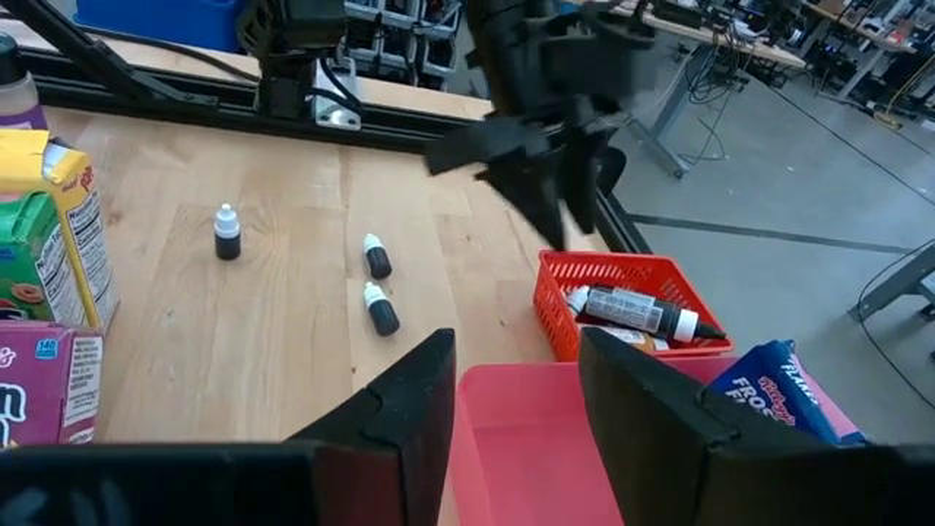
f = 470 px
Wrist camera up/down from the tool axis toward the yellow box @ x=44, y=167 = up
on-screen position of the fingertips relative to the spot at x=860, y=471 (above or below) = above
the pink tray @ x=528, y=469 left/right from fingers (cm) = right by 3.0
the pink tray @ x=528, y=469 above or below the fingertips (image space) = below
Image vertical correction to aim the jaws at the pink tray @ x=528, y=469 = down
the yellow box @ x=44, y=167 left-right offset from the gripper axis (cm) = left by 22.0
